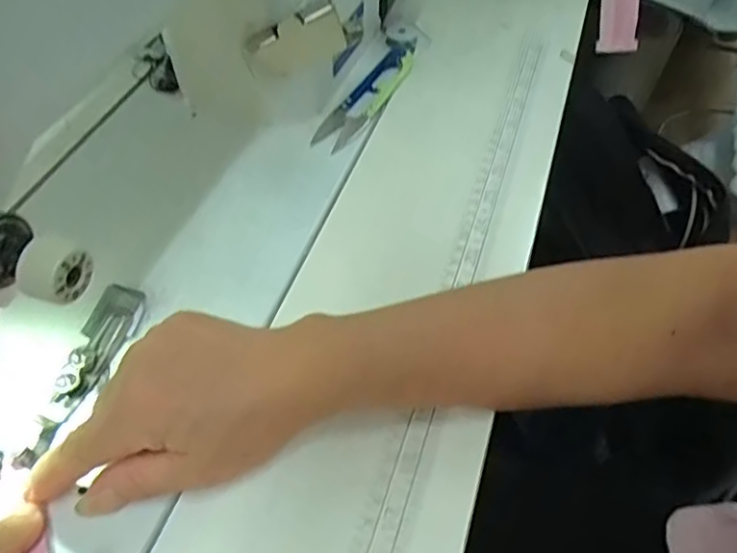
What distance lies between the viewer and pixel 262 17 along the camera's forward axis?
357 millimetres

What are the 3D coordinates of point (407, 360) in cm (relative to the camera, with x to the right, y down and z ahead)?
(1.7, 3.6, 26.0)

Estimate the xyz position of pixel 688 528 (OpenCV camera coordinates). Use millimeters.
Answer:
(209, 165, 397)

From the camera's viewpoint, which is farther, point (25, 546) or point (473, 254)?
point (473, 254)

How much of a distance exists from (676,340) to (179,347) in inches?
8.36

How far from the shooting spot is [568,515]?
1.510 ft

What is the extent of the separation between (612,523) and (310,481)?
0.979 feet

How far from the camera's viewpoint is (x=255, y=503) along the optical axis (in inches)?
9.99

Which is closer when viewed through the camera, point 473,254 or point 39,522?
point 39,522

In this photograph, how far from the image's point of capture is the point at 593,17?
539 millimetres

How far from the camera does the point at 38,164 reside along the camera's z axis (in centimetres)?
40.0

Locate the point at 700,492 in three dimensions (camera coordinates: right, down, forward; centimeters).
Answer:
(35.0, 22.8, 64.0)

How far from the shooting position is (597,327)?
264 mm

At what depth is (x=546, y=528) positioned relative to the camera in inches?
18.16

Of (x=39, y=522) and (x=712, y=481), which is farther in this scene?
(x=712, y=481)

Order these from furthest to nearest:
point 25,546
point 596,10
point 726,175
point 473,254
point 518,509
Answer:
point 726,175
point 596,10
point 518,509
point 473,254
point 25,546

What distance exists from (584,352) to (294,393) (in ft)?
0.413

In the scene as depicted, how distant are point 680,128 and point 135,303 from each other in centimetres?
73.3

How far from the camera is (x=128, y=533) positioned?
25.3 cm

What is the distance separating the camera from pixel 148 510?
10.20 inches

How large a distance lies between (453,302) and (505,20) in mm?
332

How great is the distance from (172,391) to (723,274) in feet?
0.786

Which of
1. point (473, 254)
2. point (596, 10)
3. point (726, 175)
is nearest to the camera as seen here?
point (473, 254)
